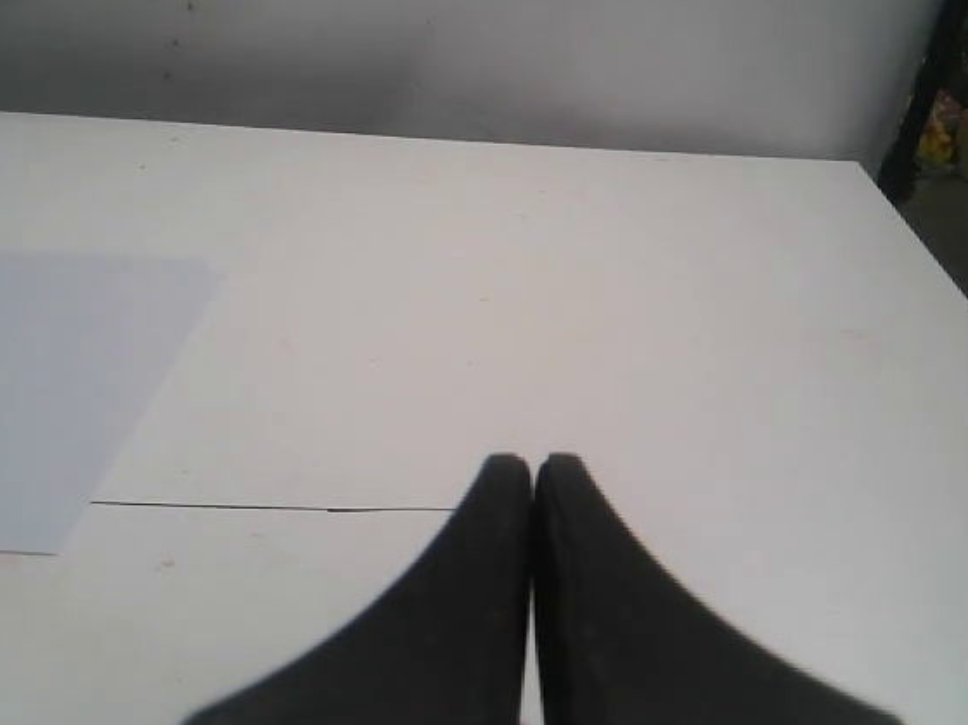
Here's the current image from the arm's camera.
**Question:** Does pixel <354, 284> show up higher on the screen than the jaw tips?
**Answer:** yes

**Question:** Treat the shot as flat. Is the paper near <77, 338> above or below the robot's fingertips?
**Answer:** above

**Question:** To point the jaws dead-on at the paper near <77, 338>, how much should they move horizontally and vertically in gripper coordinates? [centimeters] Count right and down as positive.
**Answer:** [-22.2, 8.6]

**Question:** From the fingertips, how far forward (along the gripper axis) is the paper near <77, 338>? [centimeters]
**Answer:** 30.6

